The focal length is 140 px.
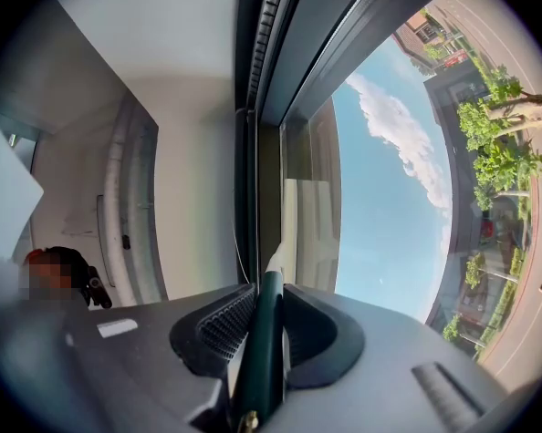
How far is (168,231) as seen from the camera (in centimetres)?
34.3

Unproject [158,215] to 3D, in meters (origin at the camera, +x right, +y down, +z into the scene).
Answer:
(-0.324, -0.005, 0.335)

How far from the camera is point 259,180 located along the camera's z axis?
0.27 meters

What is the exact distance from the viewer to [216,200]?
1.213ft

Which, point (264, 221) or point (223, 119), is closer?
point (264, 221)

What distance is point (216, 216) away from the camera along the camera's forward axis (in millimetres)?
372

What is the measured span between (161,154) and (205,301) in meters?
0.45

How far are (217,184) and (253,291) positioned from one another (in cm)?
34.0

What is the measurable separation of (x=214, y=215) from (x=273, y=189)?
0.19 meters

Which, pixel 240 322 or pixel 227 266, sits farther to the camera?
pixel 227 266

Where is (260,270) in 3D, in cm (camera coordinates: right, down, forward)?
(-2.1, 10.8, 26.6)

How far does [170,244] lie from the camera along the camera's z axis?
345 mm

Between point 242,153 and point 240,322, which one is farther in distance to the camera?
point 242,153

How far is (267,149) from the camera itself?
0.28 metres

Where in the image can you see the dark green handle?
[263, 340]

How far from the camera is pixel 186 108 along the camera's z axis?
0.27 metres

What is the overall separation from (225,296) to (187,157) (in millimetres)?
409

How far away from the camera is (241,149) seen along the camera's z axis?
28.2 centimetres
